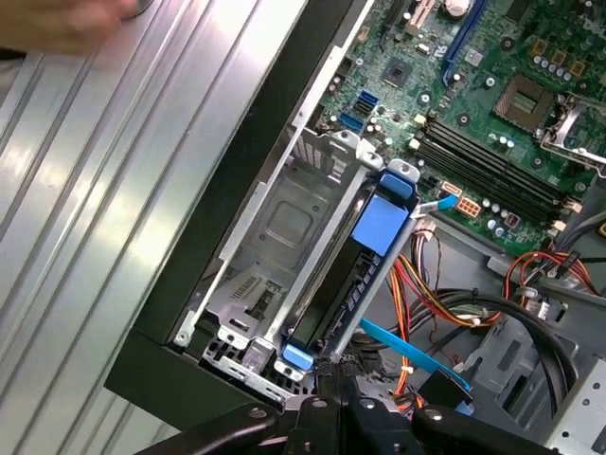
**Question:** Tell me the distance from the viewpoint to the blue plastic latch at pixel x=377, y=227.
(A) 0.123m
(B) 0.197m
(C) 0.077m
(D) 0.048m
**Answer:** (B) 0.197m

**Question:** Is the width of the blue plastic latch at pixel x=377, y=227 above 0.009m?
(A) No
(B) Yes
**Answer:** (B) Yes

